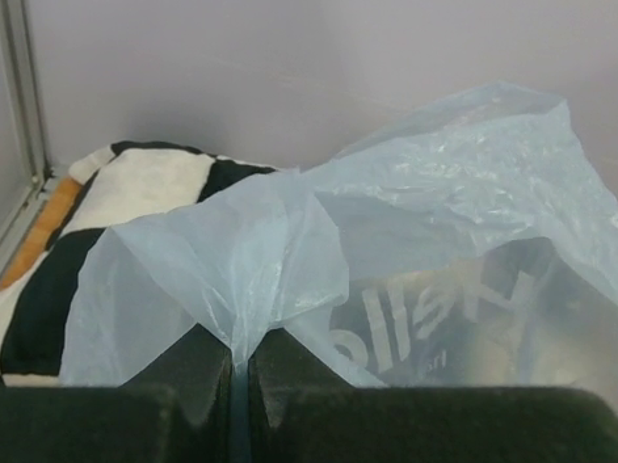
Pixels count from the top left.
[INFO] camera range gap point <61, 201> over point <320, 37>: 14cm
[INFO] point <78, 138> z-depth: 77cm
[INFO] measured depth of point <402, 38>: 61cm
[INFO] camera-to-point <70, 41> distance: 65cm
[INFO] point <64, 4> depth (from camera): 61cm
